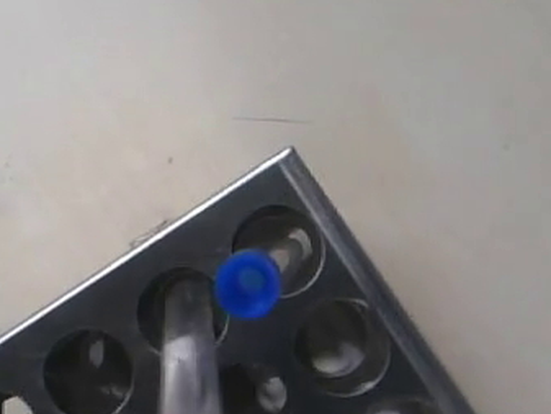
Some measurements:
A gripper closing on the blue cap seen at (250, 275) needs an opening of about 1.2 centimeters.
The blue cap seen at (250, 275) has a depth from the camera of 14.8 centimeters.
